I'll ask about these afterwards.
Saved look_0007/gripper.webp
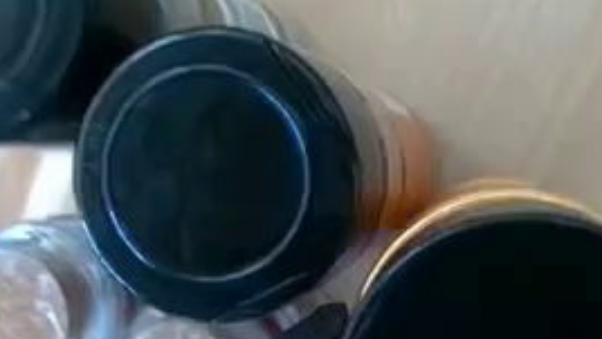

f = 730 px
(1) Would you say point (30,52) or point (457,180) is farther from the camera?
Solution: Point (457,180)
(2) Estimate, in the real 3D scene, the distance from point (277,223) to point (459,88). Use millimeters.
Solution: ~111 mm
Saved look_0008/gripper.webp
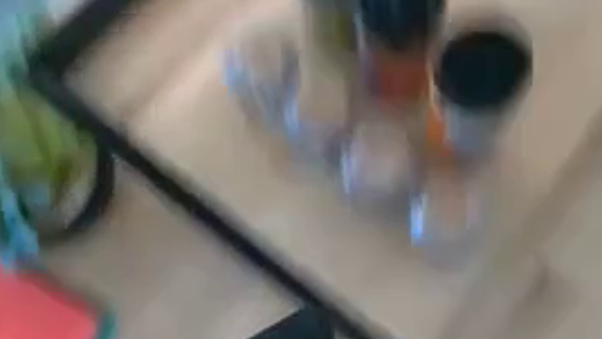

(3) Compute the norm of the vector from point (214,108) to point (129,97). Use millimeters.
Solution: ~83 mm
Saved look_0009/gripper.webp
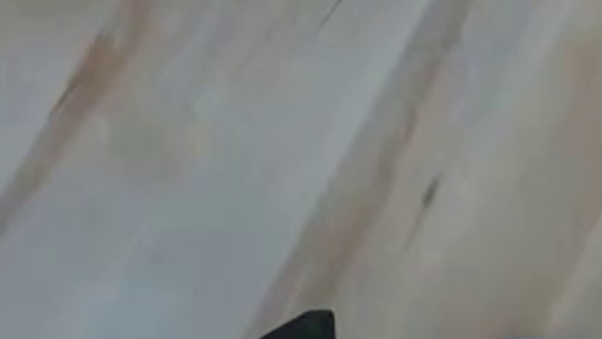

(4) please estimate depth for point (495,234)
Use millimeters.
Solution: ~243 mm
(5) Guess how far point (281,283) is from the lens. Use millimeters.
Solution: ~245 mm
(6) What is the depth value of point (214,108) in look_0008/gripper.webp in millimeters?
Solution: ~451 mm
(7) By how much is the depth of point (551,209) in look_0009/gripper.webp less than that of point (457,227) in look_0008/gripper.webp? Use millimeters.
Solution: 113 mm
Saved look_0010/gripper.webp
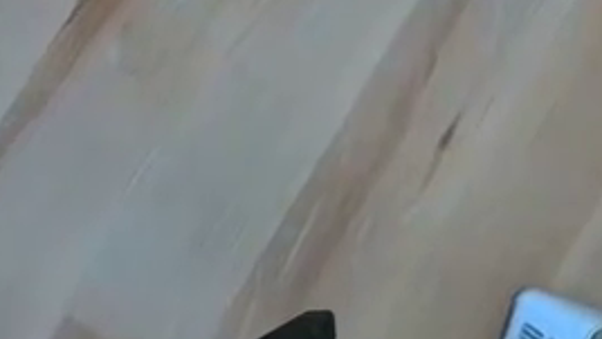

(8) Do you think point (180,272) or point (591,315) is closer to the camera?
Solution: Point (591,315)
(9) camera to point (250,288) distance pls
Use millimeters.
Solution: ~242 mm
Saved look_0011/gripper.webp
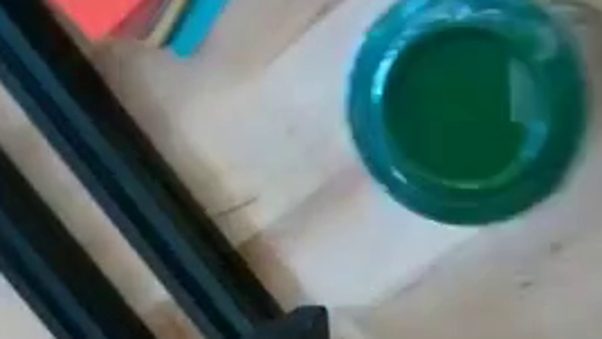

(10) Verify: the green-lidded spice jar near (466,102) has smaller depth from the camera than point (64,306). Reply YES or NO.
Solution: YES
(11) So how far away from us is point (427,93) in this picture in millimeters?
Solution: ~128 mm
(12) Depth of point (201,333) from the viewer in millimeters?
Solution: ~290 mm
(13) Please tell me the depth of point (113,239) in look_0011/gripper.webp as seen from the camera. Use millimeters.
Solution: ~294 mm
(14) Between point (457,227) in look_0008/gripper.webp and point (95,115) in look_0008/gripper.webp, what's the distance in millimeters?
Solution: ~231 mm
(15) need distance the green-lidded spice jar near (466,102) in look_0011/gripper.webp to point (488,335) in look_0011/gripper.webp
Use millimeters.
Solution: ~153 mm
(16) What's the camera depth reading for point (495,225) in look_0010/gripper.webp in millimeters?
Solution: ~238 mm
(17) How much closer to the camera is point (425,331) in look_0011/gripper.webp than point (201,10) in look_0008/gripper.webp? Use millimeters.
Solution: 254 mm
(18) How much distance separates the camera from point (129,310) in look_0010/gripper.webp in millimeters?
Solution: ~243 mm
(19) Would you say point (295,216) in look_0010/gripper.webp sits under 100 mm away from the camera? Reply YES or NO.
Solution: NO
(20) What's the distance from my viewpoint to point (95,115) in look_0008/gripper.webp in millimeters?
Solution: ~463 mm
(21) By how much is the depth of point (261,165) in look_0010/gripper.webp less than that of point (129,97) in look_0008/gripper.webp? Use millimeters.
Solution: 265 mm
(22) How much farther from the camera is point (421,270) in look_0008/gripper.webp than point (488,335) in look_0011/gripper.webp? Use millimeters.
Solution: 156 mm
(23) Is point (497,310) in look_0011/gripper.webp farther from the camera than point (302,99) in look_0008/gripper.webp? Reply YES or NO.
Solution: NO
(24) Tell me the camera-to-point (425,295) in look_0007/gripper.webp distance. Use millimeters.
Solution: ~82 mm
